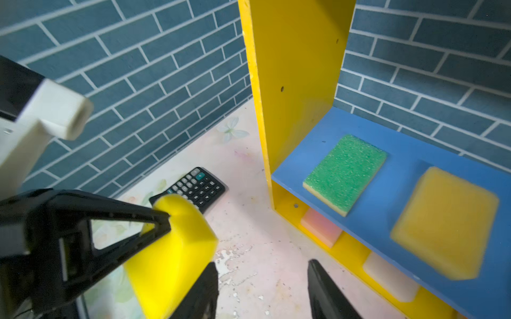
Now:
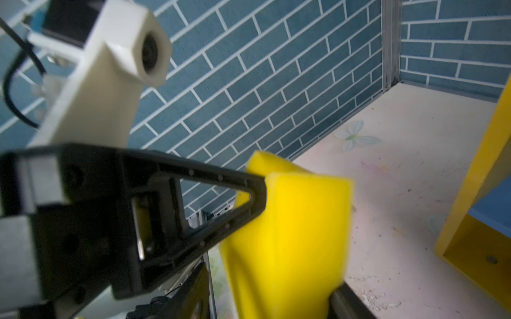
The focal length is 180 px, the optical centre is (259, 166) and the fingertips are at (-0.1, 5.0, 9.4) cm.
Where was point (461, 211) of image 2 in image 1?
[269, 178]
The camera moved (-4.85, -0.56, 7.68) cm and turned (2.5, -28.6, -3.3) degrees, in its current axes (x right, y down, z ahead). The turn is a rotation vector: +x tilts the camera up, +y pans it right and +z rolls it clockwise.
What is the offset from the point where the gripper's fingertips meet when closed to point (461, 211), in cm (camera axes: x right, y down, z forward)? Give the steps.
Same point in image 1: (269, 178)
Lens distortion: small
With the camera's turn undone = (269, 178) rotated by (-2.5, 28.6, 3.3) degrees = (370, 192)
Disparity in x = 370 - 461 = -91 px
Pixels from centre = 370 - 259 = 111 px
Depth = (focal length * move right - pixels from centre * move ahead) / disparity = (180 * (-4.85) - 111 * 7.68) / (-91) = (-873 - 852.48) / (-91) = -1725.48 / (-91) = 19.0 cm
Right of the camera ~ 21.3 cm
Down from the camera ~ 4.4 cm
Offset = (right, down, depth) - fingertips = (21.3, 4.4, 19.0) - (-0.1, 5.0, 9.4) = (21.4, -0.6, 9.6) cm
Is that point where the fingertips would close? no
